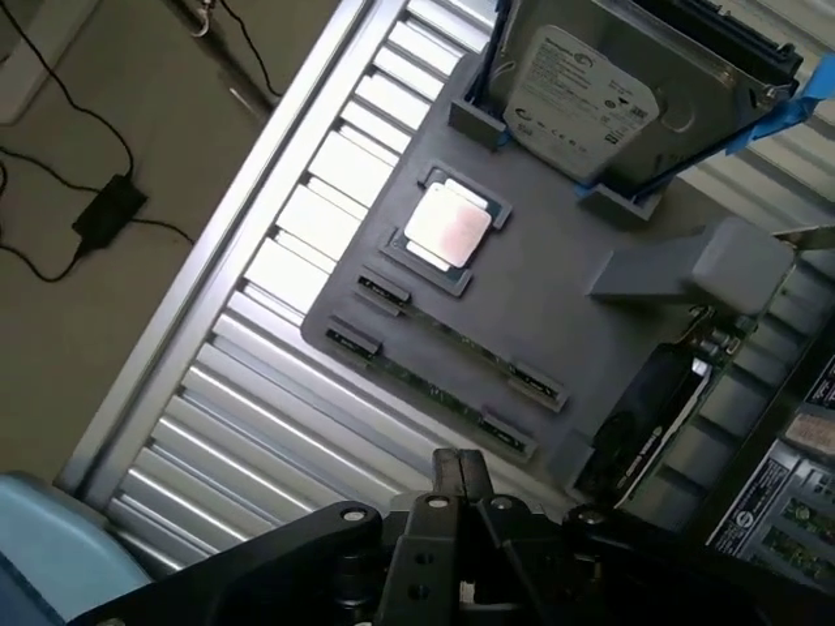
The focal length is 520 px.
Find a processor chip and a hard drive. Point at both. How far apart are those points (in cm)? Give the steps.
Processor chip: pixel (448, 224), depth ≈ 30.4 cm
Hard drive: pixel (621, 91), depth ≈ 20.7 cm
Difference in the image plane ≈ 7.4 cm
Depth difference = 30.4 - 20.7 = 9.7 cm
Straight-line distance = sqrt(difference in the image plane^2 + depth difference^2) = sqrt(7.4^2 + 9.7^2) = 12.2 cm
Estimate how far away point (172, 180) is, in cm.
116.4
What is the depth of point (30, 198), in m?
1.18
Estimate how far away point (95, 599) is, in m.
0.29
